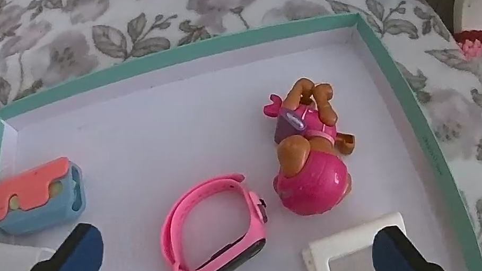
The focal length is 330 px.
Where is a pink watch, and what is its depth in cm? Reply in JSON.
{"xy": [236, 253], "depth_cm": 15.4}
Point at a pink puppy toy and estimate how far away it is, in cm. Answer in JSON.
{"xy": [313, 179], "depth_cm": 15.2}
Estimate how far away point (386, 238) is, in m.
0.091
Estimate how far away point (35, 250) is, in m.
0.157
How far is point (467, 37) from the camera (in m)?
0.240
